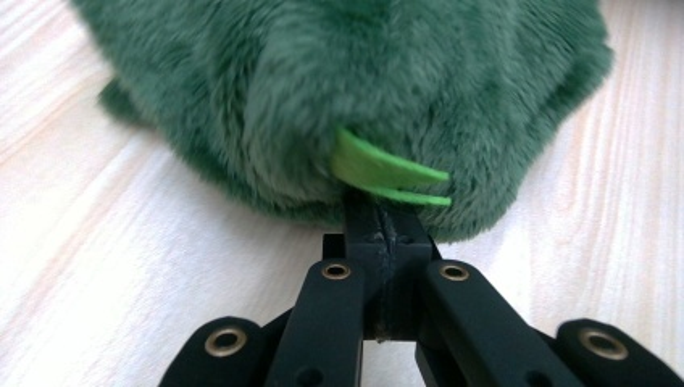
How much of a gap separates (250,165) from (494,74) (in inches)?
2.46

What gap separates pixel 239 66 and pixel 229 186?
0.033 meters

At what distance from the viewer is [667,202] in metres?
0.146

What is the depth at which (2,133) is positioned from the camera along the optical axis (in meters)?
0.120

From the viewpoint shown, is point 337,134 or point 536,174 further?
point 536,174

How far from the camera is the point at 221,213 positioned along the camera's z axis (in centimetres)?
11.9

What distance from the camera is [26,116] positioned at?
124 mm

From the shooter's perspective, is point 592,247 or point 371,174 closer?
point 371,174

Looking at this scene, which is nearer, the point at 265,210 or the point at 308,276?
the point at 308,276

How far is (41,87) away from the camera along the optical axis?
12.9 cm

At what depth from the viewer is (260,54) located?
88 millimetres

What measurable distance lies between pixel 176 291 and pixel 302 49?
0.266ft

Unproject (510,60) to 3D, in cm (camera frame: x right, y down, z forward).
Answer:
(4.2, -3.3, 8.7)

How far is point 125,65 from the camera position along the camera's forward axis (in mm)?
90

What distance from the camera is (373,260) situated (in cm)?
7.7

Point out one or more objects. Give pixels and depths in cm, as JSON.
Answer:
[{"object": "plush fur", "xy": [355, 89], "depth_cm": 8.6}]

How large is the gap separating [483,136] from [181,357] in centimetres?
7.6

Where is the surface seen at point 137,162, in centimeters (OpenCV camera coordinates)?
(-7.2, -1.1, 12.3)
